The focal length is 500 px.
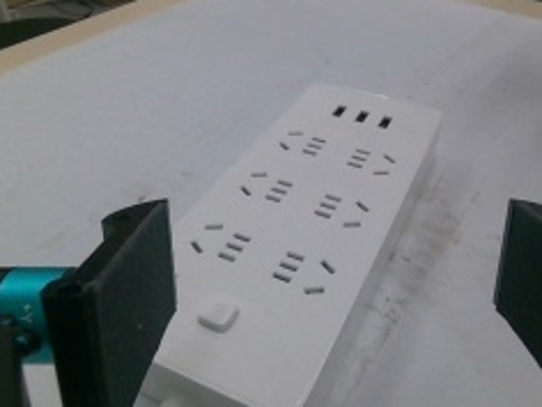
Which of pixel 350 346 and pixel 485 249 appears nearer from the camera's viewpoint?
pixel 350 346

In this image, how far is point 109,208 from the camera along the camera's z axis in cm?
27.9

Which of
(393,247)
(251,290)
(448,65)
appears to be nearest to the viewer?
(251,290)

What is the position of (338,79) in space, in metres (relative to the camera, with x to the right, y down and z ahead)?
(0.053, -0.096, 0.392)

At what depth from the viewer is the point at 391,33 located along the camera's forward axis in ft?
1.520

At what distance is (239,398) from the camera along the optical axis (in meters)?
0.158

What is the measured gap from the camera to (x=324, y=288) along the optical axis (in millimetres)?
193

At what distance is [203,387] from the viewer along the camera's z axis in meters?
0.163

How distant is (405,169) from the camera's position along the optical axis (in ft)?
0.826

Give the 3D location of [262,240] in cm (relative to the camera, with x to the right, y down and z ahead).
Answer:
(-0.3, 1.6, 21.4)

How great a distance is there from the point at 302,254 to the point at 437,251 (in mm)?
82

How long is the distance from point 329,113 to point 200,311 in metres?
0.156

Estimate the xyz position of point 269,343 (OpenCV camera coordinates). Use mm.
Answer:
(0, 49, 174)

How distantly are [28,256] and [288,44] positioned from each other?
287mm

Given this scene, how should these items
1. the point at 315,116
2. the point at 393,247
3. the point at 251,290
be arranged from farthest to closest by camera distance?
the point at 315,116
the point at 393,247
the point at 251,290

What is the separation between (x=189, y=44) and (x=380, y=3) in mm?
212

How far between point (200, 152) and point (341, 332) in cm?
17.4

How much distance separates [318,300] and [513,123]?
234 millimetres

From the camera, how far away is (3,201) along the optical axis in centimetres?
28.6

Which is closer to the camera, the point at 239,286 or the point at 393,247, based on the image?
the point at 239,286

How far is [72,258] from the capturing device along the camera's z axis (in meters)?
0.250

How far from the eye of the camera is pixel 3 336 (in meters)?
0.068

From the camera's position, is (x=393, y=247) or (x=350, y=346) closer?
(x=350, y=346)
